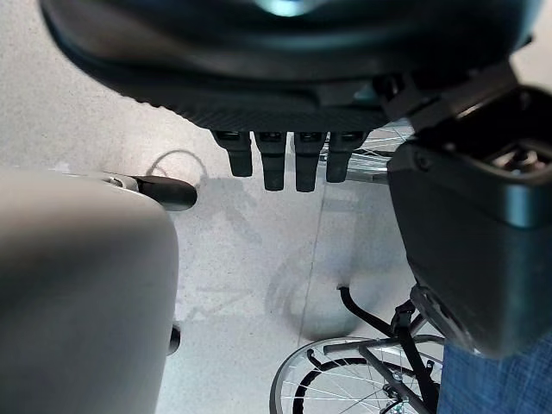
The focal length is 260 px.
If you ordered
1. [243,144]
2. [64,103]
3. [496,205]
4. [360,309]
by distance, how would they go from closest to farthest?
[496,205] → [243,144] → [64,103] → [360,309]

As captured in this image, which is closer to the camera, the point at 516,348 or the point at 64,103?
the point at 516,348

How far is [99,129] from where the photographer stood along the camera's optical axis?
49.9 cm

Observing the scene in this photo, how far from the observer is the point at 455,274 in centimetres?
6.8

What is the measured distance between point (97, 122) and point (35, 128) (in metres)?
0.11

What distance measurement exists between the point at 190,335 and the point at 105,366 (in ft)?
1.72

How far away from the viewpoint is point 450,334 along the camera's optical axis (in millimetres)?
82

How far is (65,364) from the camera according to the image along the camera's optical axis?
0.337 feet

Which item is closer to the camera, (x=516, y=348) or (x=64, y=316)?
(x=516, y=348)

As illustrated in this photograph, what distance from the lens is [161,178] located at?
0.53 meters

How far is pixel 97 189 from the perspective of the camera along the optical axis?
0.529 ft

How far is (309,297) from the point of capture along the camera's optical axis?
25.65 inches

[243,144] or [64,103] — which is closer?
[243,144]

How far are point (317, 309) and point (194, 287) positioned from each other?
0.30 meters

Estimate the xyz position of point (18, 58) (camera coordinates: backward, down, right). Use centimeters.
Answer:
(-45.8, -28.6, -49.5)

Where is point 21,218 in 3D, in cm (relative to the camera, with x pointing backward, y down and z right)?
(-9.0, 0.1, -9.4)

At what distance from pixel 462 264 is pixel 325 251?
59.6 centimetres

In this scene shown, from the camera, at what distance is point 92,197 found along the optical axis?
0.15m

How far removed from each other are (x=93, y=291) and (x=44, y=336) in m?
0.04

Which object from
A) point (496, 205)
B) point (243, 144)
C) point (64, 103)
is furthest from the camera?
point (64, 103)

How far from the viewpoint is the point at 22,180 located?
10.2 centimetres

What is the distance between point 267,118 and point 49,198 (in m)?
0.11

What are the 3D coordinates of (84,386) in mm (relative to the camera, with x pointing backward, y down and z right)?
(-144, 95, -115)
